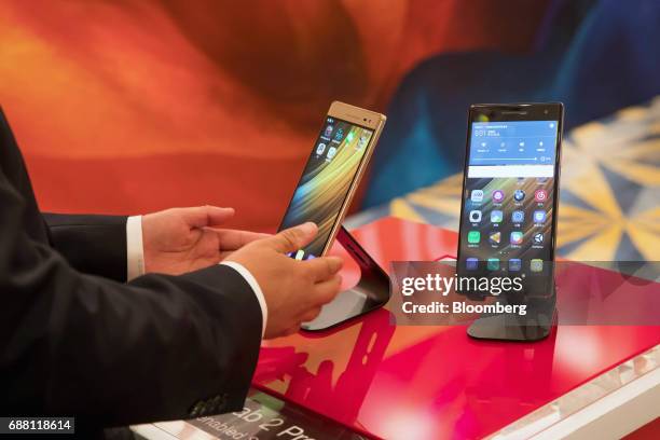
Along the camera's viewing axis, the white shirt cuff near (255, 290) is 964 mm out.
